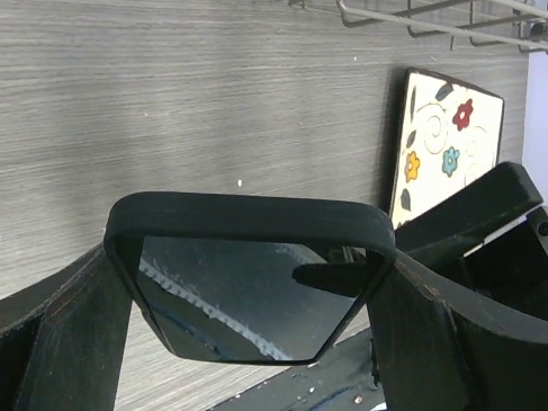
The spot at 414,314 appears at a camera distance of 0.099 meters.
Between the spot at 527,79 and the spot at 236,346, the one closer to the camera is the spot at 236,346.
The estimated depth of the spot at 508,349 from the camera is 0.064 meters.
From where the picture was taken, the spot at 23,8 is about 0.247 meters away.
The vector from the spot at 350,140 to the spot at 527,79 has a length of 0.385 meters.
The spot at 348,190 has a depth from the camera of 0.445 meters.
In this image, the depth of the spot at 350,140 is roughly 0.435 meters.
